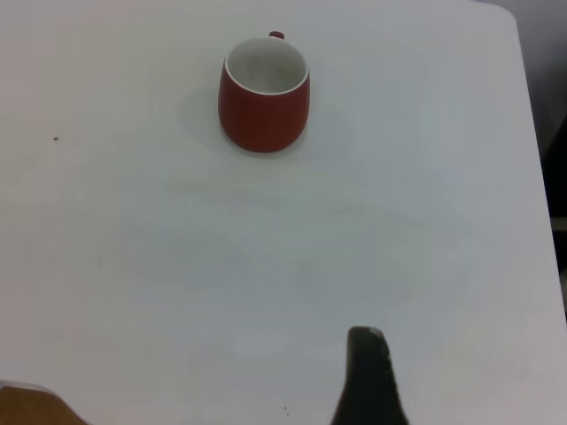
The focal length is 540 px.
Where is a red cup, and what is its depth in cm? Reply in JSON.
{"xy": [264, 102], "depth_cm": 50.8}
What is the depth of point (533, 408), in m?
0.459
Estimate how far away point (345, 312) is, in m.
0.489
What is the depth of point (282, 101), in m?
0.513
